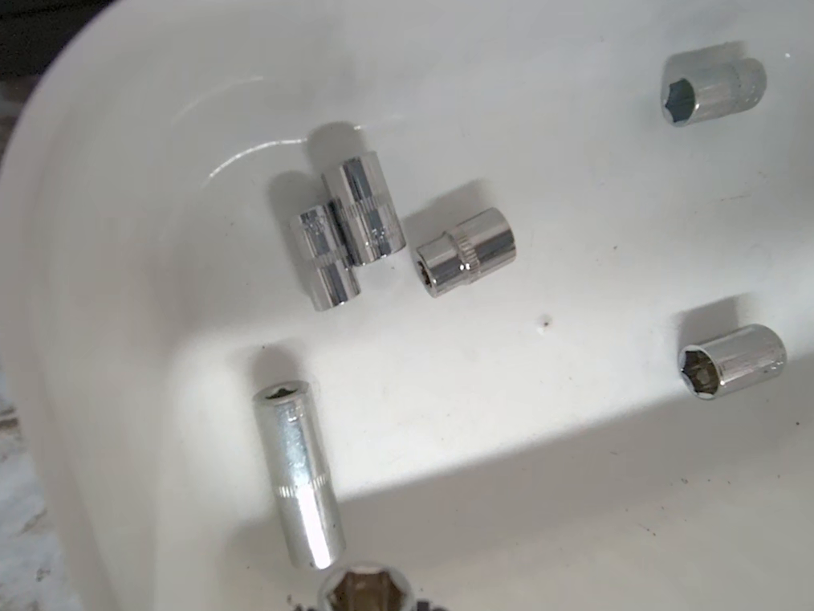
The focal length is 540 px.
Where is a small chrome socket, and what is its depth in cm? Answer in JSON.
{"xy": [477, 248], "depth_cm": 15.0}
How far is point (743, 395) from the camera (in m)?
0.189
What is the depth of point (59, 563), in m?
0.155
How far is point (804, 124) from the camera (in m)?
0.173
